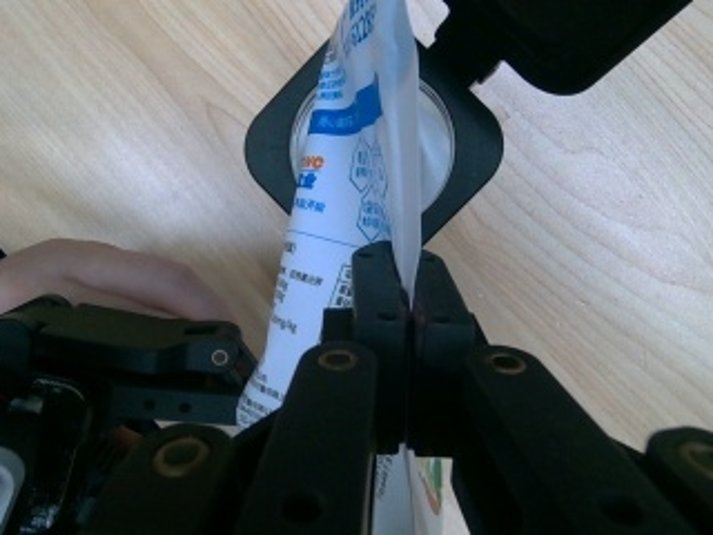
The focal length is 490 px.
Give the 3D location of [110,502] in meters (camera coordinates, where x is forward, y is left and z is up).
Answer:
(0.049, 0.025, -0.024)

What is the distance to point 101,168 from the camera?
0.259 meters

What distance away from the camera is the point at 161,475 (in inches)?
2.07

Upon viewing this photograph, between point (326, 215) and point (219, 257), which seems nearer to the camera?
point (326, 215)

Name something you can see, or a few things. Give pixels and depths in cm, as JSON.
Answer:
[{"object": "wooden table", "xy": [662, 257], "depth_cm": 23.9}, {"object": "white printed pouch", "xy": [346, 210], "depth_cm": 12.2}]

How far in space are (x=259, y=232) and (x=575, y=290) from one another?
164 millimetres

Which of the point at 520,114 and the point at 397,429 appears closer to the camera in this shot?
the point at 397,429

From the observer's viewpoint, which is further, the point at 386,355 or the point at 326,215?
the point at 326,215

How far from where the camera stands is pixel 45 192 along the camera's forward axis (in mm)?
263

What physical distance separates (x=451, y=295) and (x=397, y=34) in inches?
2.09

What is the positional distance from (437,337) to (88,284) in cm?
14.4

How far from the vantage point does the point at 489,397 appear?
65mm

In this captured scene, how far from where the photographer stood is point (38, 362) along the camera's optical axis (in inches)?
5.17

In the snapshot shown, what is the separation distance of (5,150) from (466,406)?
11.65 inches

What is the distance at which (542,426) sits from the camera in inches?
2.34

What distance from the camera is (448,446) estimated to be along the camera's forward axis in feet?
0.268

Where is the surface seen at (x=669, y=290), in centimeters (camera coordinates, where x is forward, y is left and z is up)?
(24.0, -15.5, -1.2)

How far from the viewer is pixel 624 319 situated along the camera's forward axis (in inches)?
9.55
